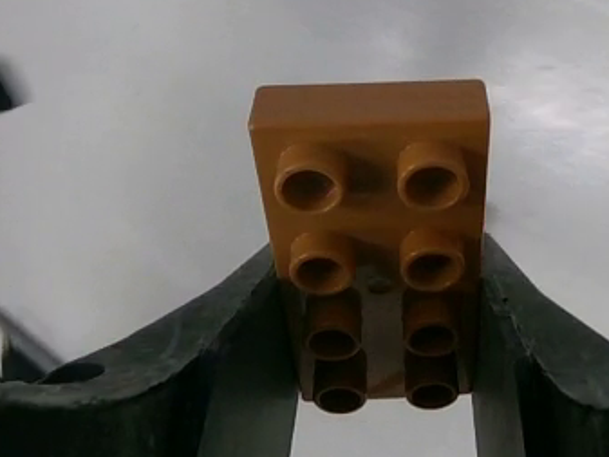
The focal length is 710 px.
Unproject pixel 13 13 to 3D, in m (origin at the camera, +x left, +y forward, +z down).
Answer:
(0.189, 0.484, -0.142)

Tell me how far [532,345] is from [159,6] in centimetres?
35.3

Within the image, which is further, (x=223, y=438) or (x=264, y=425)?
(x=264, y=425)

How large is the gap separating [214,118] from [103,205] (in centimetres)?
13.6

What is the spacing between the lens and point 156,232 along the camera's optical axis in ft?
1.544

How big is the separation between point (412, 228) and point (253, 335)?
2.9 cm

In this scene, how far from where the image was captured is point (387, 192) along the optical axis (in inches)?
4.12

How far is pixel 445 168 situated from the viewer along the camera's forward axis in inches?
3.98

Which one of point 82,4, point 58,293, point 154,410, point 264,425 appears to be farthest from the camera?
point 58,293

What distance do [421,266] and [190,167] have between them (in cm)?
32.7

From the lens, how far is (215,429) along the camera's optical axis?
3.30 inches

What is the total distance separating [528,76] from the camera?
272 millimetres

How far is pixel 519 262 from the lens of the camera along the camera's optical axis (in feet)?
1.009

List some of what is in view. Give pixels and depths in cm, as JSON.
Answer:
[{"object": "orange brick", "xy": [369, 170], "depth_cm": 10.2}]

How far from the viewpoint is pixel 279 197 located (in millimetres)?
101

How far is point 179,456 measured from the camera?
0.074m

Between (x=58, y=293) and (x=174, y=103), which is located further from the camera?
(x=58, y=293)

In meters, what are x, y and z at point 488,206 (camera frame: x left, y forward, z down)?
(-0.081, 0.307, -0.009)
